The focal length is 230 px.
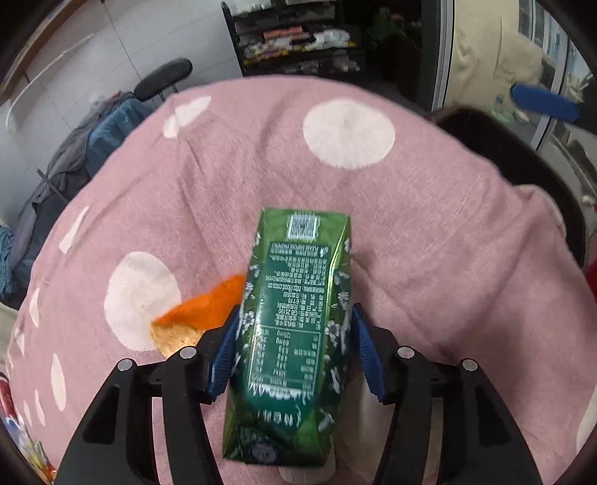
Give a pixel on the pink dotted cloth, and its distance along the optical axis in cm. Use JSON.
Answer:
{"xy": [429, 242], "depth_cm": 10.2}

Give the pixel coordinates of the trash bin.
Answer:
(523, 168)

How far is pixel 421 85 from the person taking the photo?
115.0cm

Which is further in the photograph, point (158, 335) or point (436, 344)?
point (158, 335)

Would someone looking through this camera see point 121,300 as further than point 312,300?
Yes

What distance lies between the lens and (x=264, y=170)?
0.140m

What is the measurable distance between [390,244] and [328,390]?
79 mm

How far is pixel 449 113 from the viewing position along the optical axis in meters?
0.235

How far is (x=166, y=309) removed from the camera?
0.129m

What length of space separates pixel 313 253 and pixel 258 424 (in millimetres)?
70

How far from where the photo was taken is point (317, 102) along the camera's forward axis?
151 mm

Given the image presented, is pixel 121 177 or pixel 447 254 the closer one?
pixel 447 254

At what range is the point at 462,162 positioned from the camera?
0.353ft

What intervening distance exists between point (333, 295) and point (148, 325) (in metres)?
0.123

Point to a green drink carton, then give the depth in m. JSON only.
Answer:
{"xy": [299, 327], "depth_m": 0.080}

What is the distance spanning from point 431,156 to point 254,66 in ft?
1.838

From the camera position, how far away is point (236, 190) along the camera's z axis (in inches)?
5.59

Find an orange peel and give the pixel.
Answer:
(201, 313)

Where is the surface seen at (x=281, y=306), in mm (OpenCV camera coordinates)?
(-7, 21, 84)

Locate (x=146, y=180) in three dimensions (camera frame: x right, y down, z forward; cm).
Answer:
(-12.9, -5.9, 15.4)

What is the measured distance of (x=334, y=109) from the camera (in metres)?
0.144
